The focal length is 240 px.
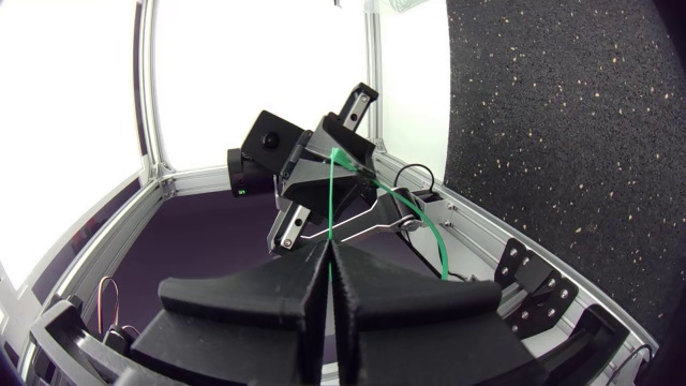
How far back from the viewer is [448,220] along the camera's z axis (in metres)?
0.471

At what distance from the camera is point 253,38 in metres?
0.636

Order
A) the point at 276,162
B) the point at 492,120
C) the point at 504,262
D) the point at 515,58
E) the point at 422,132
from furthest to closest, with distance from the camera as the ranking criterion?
the point at 422,132 > the point at 492,120 > the point at 504,262 > the point at 515,58 > the point at 276,162

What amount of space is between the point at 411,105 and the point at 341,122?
48.7cm

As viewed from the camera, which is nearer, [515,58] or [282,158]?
[282,158]

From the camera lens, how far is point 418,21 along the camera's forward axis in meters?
0.490

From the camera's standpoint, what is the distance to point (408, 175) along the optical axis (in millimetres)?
619

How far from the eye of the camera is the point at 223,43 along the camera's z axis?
2.016ft

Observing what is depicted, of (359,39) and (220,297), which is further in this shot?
(359,39)

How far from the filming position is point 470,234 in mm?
415

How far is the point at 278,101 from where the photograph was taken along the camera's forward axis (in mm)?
731

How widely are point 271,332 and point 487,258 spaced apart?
0.457m

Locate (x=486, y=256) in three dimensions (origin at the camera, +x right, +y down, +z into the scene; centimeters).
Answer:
(28.2, 14.0, 36.9)

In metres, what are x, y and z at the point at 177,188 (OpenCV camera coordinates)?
(-0.510, 0.024, 0.685)

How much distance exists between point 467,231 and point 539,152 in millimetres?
214

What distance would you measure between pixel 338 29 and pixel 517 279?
811 millimetres

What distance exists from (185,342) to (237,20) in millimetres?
823

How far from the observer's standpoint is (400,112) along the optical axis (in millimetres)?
677

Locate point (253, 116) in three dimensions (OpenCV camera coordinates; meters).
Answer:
(-0.251, -0.204, 0.725)

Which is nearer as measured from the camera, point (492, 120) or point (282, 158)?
point (282, 158)

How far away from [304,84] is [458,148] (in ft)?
1.668

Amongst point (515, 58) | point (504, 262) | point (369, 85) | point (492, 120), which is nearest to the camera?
point (515, 58)

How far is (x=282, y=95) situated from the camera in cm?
72.8
